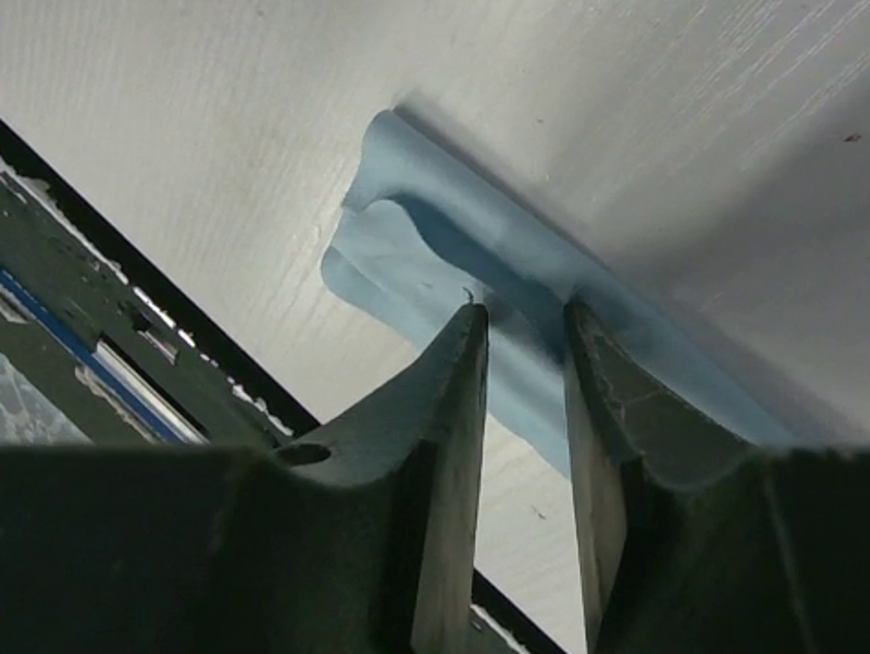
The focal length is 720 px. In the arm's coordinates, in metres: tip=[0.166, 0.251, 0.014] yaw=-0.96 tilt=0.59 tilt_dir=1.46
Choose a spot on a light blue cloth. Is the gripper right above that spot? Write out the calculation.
Light blue cloth: pixel (430, 237)
Spot straight below the gripper: (529, 312)
Offset right in the picture ≈ -0.023 m
Offset up in the picture ≈ 0.012 m
Picture right, in the arm's axes = (cos(yaw), sin(yaw)) = (cos(-0.96), sin(-0.96)) = (0.574, -0.819)
Picture up, in the arm's axes = (-sin(yaw), cos(yaw)) = (0.819, 0.574)
Move = offset right × picture right + offset up × picture up = -0.023 × (0.574, -0.819) + 0.012 × (0.819, 0.574) = (-0.003, 0.026) m
Target = tip + move = (0.166, 0.251) + (-0.003, 0.026) = (0.163, 0.277) m
Distance to move = √((-0.003)² + 0.026²) = 0.026 m
Lined up (within 0.02 m)? 0.026 ≥ 0.02, so no
